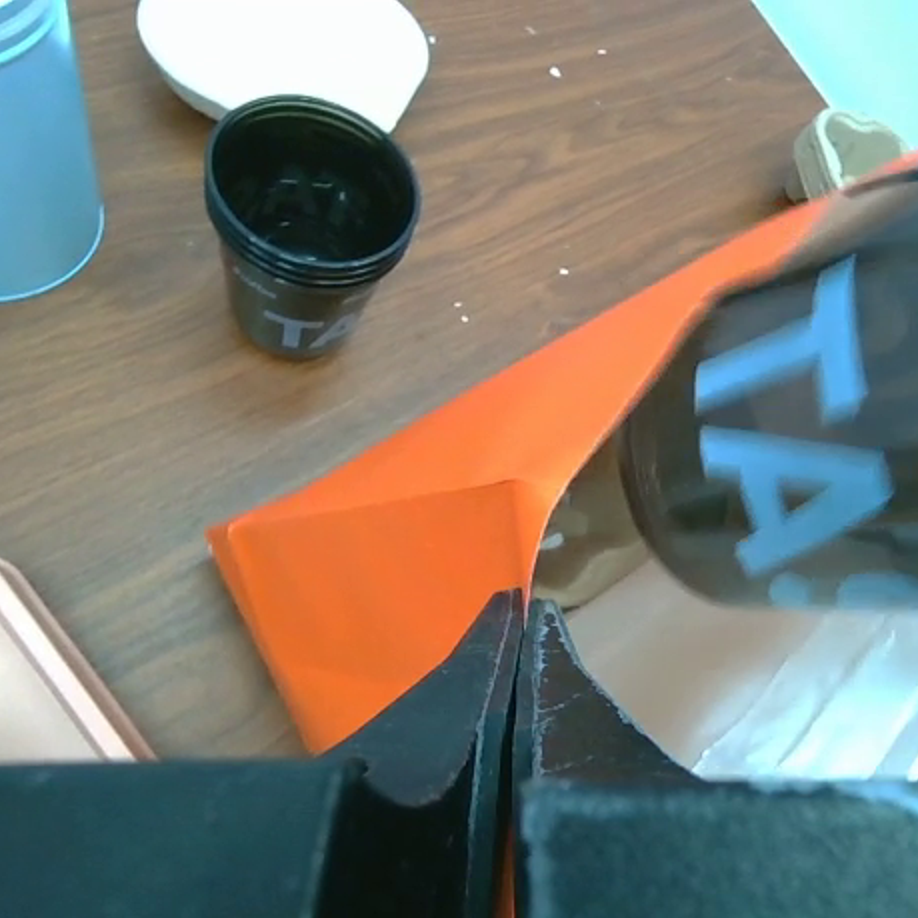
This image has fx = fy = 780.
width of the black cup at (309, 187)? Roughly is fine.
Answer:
Approximately 0.09 m.
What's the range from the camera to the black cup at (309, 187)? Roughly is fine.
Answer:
0.39 m or so.
